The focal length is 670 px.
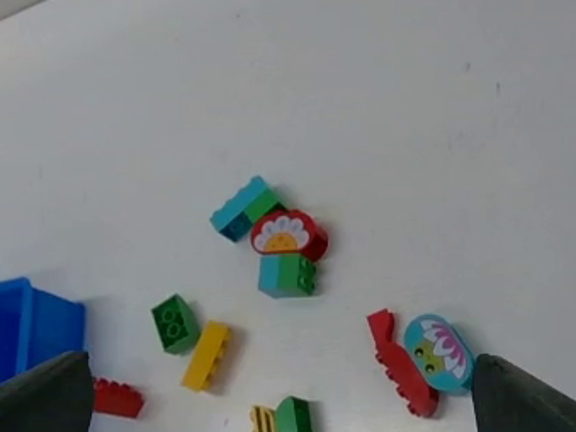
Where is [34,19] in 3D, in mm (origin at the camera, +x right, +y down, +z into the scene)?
(-339, -261, 931)

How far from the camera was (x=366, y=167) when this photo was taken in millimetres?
617

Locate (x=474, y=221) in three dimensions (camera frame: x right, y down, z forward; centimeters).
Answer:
(15.5, 0.5, 55.2)

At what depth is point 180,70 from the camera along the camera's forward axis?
0.769 metres

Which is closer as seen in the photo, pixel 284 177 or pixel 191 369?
pixel 191 369

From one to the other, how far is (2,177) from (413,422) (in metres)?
0.596

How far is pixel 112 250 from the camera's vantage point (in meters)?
0.717

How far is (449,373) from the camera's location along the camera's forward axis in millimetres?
483

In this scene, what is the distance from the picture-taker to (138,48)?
816 mm

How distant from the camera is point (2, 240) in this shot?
800 mm

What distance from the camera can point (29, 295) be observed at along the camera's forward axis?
633 mm

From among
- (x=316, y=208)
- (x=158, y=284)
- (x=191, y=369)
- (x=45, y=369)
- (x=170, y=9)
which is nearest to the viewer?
(x=45, y=369)

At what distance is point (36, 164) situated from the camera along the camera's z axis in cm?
82.1

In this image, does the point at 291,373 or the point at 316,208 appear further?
the point at 316,208

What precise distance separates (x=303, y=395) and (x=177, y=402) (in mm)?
130

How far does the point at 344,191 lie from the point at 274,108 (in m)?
0.130

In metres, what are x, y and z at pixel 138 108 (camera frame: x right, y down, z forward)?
(-0.169, -0.121, 0.778)

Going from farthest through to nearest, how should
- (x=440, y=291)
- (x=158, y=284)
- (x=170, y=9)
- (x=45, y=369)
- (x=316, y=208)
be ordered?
(x=170, y=9) → (x=158, y=284) → (x=316, y=208) → (x=440, y=291) → (x=45, y=369)

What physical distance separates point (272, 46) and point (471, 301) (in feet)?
1.156

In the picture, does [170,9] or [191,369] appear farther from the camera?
[170,9]

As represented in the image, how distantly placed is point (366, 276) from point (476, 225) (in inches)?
4.03

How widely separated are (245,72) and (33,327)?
33.7 cm

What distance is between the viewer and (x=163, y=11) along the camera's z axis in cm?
81.9
